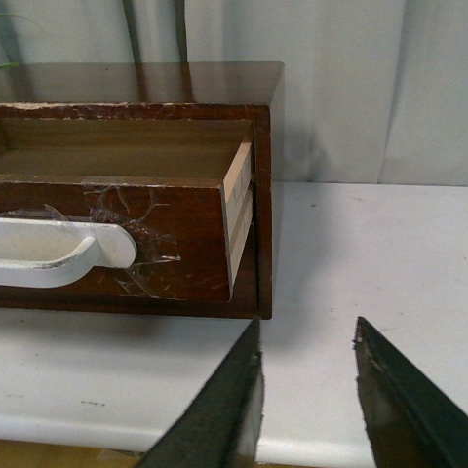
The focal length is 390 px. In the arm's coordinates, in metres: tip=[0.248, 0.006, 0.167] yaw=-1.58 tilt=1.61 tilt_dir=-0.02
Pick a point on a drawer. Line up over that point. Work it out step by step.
Drawer: at (169, 180)
Where the gripper would land: below the image
Offset right in the image ~ -0.060 m
Offset up in the image ~ 0.116 m
Image right, in the arm's axes = (cos(yaw), sin(yaw)) = (cos(-1.58), sin(-1.58)) = (-0.009, -1.000)
Image up, in the arm's axes = (-sin(yaw), cos(yaw)) = (1.000, -0.009)
Move = offset right * image right + offset up * image up = -0.060 * (-0.009, -1.000) + 0.116 * (1.000, -0.009) = (0.117, 0.059) m
Target = tip + move = (0.248, 0.006) + (0.117, 0.059) = (0.365, 0.065) m
Distance to move = sqrt(0.117**2 + 0.059**2) = 0.131 m
Lined up to begin with (within 0.02 m)? 0.131 >= 0.02, so no
